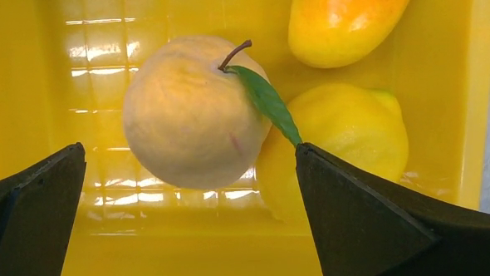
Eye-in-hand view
the yellow fruit at x=347, y=120 lateral offset from jaws = 2.8 inches right.
